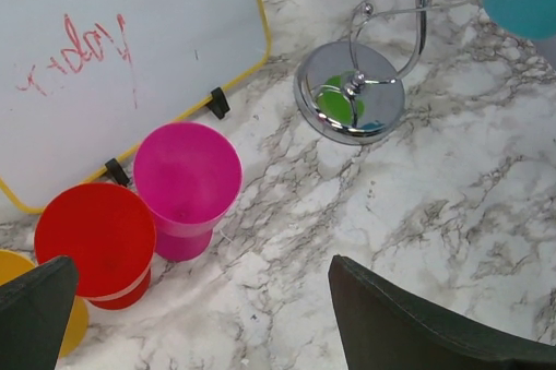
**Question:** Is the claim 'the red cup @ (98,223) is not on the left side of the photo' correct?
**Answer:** No

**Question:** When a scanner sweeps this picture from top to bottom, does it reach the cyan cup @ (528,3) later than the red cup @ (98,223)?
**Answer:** No

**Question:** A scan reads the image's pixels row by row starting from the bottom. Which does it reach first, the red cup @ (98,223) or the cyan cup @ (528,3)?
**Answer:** The red cup

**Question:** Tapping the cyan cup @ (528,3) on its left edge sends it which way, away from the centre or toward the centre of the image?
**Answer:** Away from the centre

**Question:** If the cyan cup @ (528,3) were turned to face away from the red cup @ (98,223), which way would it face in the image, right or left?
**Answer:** Right

